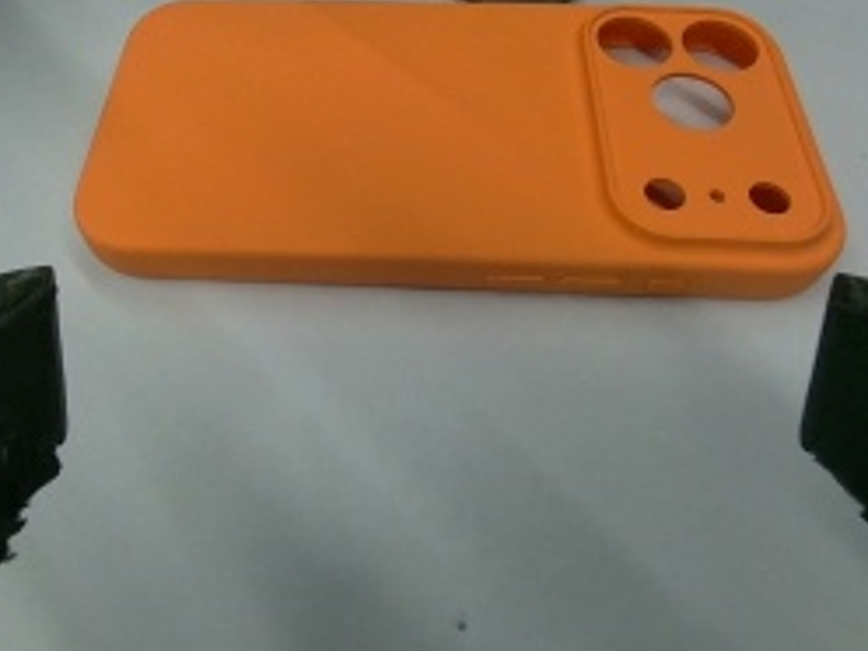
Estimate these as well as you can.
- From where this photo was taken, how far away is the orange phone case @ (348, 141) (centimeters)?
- Maybe 15.9 centimeters.
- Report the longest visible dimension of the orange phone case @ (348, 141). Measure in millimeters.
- Looks like 148 millimeters.
